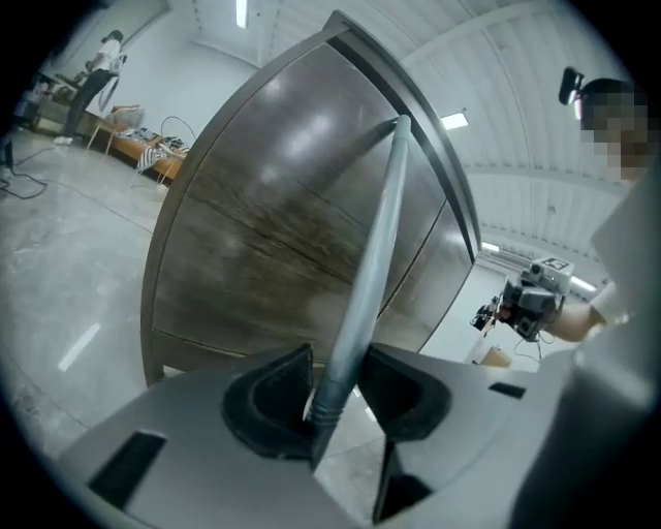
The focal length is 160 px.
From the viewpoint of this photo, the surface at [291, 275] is 8.0 in away.
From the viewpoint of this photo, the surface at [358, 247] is 9.3 in away.
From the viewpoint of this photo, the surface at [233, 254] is 6.3 in away.
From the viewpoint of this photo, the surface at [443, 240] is 13.6 in away.
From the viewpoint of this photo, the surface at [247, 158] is 5.2 in away.
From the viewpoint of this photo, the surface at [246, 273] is 6.9 in away.
